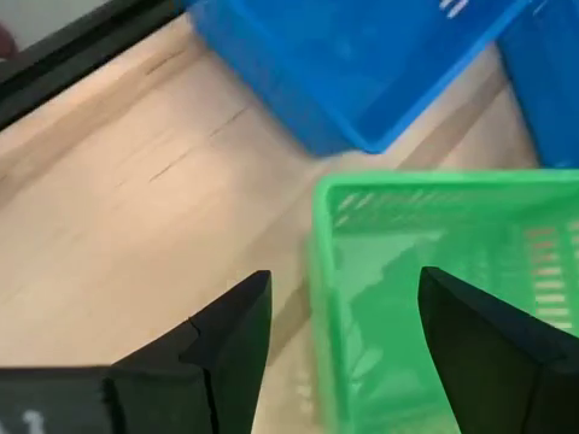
the point at (256, 128) depth (from camera) (cm): 18
which farther the point at (506, 129) vs the point at (181, 129): point at (506, 129)
sensor-to-point at (555, 104) distance (cm): 21
depth at the point at (270, 388) (cm): 16
the point at (192, 210) z-depth (cm): 17
the point at (485, 160) camera range (cm): 21
